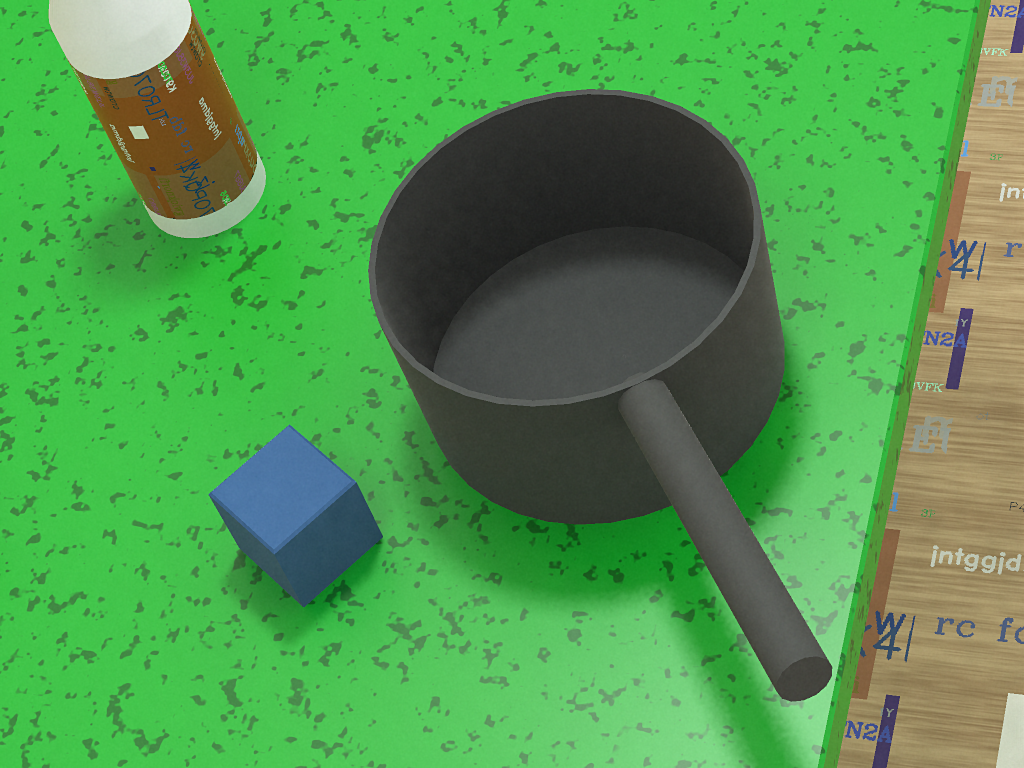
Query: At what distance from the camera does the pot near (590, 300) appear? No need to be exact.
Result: About 1.2m
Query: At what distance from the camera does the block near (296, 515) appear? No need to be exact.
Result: About 1.1m
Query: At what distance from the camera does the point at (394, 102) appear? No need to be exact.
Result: About 1.3m
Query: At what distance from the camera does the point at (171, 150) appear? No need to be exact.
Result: About 1.2m
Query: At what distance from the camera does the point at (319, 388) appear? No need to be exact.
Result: About 1.2m
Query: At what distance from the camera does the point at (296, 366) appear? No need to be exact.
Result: About 1.2m
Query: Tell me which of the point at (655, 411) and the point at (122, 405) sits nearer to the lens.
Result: The point at (655, 411)
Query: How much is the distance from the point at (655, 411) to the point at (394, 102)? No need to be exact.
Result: About 0.3m
